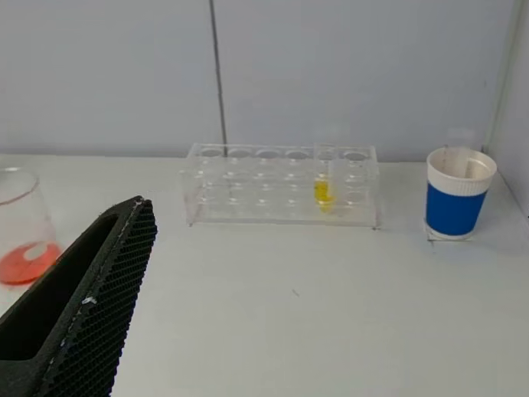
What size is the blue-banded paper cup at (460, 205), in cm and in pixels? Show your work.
Actual size ≈ 10.9 cm
Edge pixels: (459, 239), (462, 147)
Size in pixels = √((462 − 459)² + (239 − 147)²) = 92 px
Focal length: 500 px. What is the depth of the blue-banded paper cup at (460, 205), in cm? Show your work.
Distance = focal length × actual size / size in pixels = 500 × 10.9 / 92 = 59.2 cm
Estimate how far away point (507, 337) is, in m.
0.477
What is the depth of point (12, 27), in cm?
67.6
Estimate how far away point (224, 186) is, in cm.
65.8
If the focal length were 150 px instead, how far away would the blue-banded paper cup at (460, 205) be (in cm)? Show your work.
Distance = focal length × actual size / size in pixels = 150 × 10.9 / 92 = 17.8 cm
